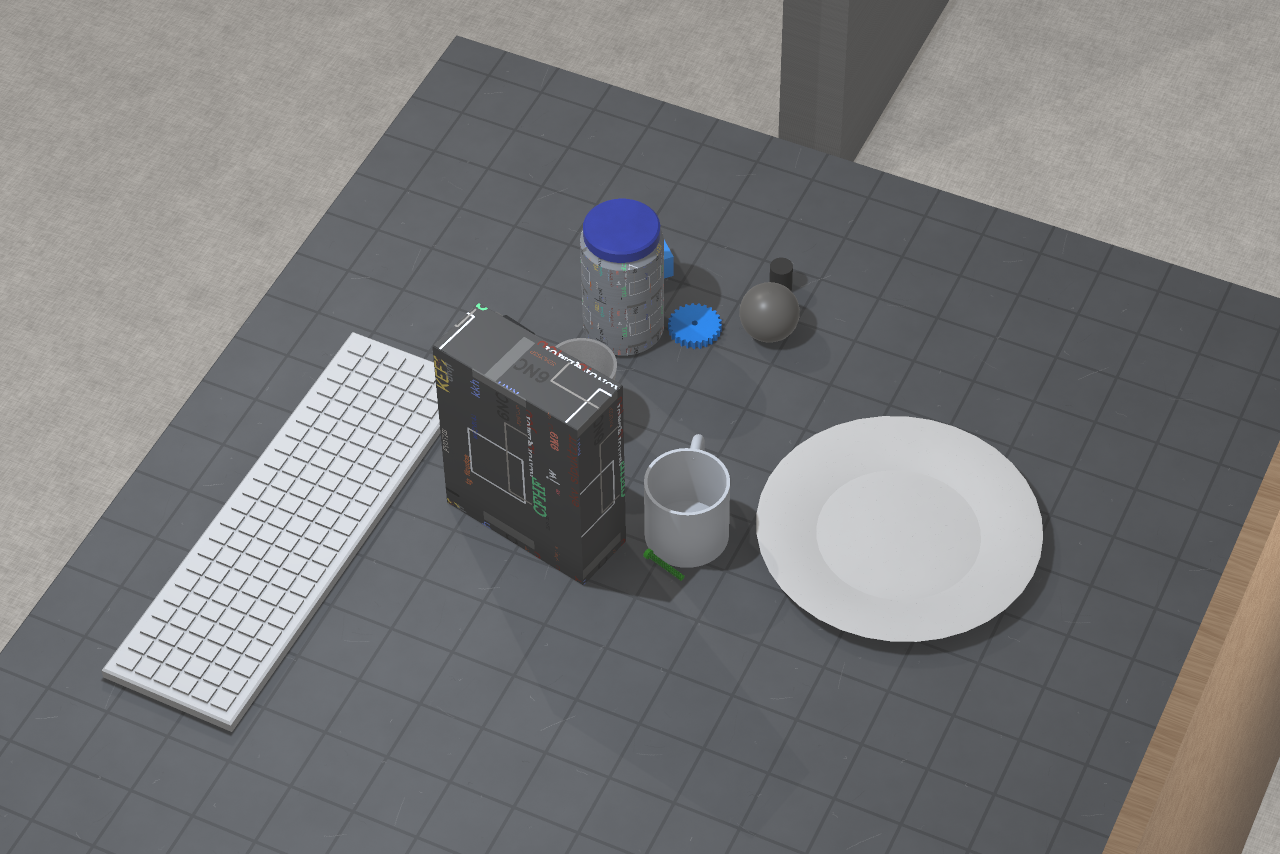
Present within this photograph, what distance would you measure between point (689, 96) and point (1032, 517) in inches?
59.33

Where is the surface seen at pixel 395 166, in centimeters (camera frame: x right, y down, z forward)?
(-24.4, -26.0, 299.0)

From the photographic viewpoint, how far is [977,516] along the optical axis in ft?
8.836

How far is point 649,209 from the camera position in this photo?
275.0cm

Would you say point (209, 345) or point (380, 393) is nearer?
point (380, 393)

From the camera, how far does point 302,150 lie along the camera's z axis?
400.1cm

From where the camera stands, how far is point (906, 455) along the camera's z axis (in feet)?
8.970

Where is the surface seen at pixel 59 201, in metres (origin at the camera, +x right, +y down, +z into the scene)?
(-0.763, -0.297, 3.945)

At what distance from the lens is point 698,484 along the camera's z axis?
2687 millimetres

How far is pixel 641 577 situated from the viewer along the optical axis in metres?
2.658

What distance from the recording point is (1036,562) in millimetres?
2644

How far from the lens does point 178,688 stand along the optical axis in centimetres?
256.6

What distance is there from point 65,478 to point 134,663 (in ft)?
3.616

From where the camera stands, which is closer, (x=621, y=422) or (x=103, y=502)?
(x=621, y=422)

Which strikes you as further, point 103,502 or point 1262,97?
point 1262,97

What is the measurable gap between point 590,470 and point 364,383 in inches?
12.92

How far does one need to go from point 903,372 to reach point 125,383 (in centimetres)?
128.7
